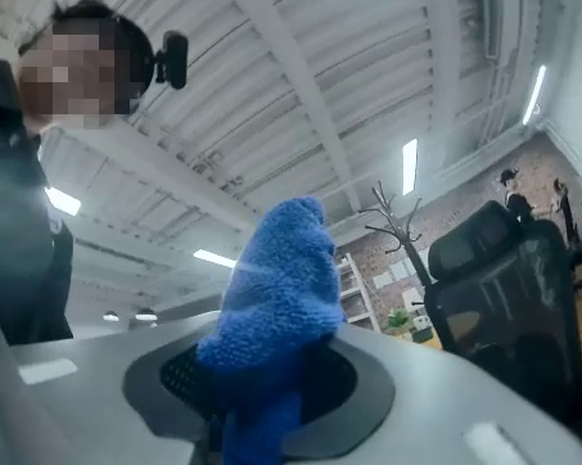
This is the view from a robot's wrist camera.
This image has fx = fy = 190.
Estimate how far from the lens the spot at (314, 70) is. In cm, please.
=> roughly 140.6 centimeters
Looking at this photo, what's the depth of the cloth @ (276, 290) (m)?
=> roughly 0.078 meters
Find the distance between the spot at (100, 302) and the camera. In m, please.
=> roughly 3.399 meters
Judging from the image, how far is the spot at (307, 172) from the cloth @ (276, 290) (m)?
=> roughly 2.600 meters
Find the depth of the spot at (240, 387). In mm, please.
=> roughly 66 millimeters
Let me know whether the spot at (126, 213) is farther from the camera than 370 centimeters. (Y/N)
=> N
